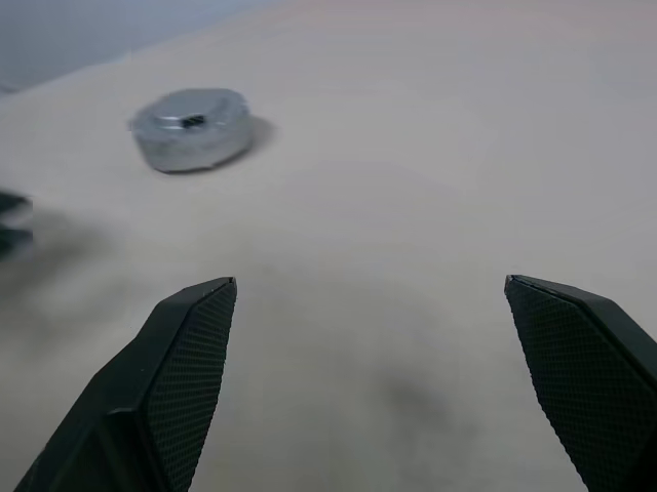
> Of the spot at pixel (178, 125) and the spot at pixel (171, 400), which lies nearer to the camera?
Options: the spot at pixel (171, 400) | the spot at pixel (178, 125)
the spot at pixel (171, 400)
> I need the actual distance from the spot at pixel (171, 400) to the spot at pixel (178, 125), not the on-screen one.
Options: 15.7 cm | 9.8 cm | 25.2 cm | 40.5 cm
25.2 cm
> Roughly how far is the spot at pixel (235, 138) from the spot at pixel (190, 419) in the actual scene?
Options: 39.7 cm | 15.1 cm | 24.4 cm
24.4 cm
